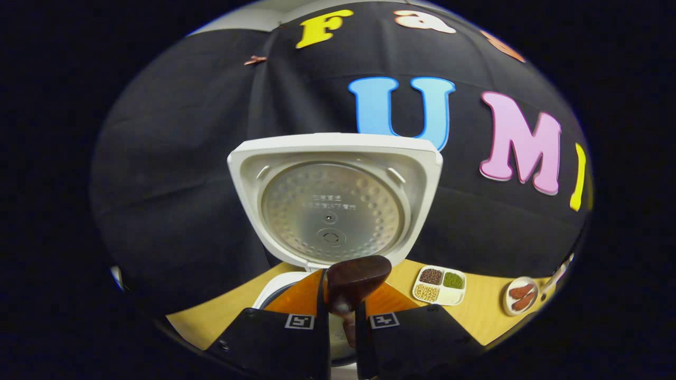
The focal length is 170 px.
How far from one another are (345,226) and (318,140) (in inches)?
4.69

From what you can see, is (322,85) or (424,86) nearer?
(424,86)

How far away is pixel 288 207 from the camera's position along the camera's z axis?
0.20 metres

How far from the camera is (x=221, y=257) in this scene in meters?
0.62

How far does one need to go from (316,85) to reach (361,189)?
504 millimetres

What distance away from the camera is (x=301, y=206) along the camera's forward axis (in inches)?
7.65

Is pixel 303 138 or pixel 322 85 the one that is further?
pixel 322 85

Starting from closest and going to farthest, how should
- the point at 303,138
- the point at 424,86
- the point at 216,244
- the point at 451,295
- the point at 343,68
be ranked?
the point at 303,138 < the point at 451,295 < the point at 424,86 < the point at 343,68 < the point at 216,244

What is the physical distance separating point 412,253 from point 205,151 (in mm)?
940

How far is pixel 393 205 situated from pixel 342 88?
0.48 metres

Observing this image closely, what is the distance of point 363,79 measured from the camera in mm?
410

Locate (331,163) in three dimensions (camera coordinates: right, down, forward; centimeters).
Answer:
(-0.8, -3.2, 15.4)

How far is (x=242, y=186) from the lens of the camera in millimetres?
171

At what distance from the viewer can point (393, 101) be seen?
40.9 centimetres

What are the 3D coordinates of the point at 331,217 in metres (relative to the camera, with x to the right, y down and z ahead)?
(-0.009, 0.031, 0.199)

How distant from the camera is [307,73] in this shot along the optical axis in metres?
0.43

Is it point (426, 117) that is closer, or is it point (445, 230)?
point (426, 117)

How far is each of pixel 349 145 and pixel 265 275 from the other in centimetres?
43.7

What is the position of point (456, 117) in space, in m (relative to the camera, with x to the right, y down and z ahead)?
(0.320, -0.240, 0.342)

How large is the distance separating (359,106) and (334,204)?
42.1 centimetres

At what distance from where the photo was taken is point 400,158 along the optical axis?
0.449 ft

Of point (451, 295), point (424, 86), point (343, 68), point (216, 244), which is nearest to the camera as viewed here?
point (451, 295)

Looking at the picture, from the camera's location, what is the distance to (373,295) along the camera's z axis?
0.287 ft
